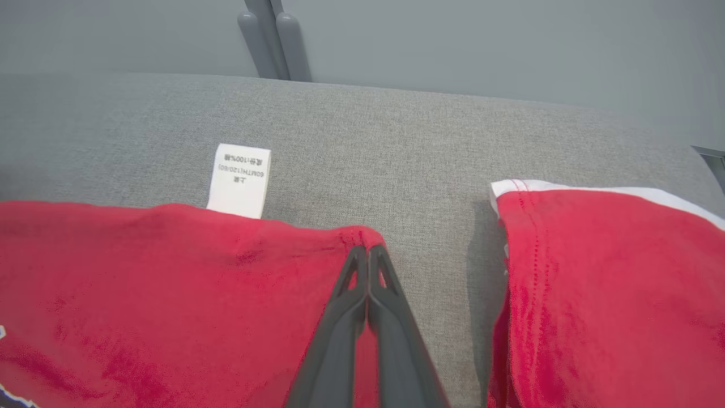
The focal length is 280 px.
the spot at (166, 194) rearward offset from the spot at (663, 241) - 6.3 cm
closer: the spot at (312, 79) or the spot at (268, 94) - The spot at (268, 94)
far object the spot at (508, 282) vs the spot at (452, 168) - The spot at (452, 168)
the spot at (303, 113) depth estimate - 22.9 cm
